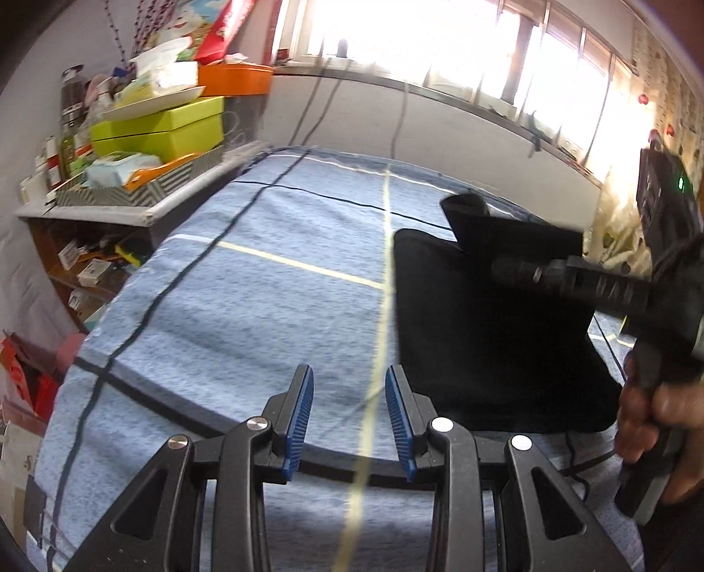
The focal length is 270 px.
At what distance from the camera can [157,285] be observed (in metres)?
0.171

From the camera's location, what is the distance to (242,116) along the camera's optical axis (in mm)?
493

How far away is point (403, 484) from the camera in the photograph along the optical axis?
11.5 cm

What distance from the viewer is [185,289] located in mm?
176

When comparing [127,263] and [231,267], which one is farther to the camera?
[127,263]

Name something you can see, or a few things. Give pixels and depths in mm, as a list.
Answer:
- cluttered shelf [132, 194]: 266 mm
- blue bedspread [247, 299]: 184 mm

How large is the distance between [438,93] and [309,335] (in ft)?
2.247

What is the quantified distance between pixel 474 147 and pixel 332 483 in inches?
30.09

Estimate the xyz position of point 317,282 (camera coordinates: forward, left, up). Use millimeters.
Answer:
(213, 24, 16)

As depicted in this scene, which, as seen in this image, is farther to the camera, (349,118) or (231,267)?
(349,118)

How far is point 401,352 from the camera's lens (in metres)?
0.174

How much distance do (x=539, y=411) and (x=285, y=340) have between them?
0.602ft

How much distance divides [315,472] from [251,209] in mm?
261

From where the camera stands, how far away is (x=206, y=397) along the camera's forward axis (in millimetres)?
126

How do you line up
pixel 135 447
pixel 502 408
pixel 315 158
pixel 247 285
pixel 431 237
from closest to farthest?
1. pixel 135 447
2. pixel 502 408
3. pixel 247 285
4. pixel 431 237
5. pixel 315 158

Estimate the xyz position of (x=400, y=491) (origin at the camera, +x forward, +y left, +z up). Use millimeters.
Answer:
(112, -27, -96)

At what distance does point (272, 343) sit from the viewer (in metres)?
0.163

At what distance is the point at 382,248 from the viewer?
10.53 inches
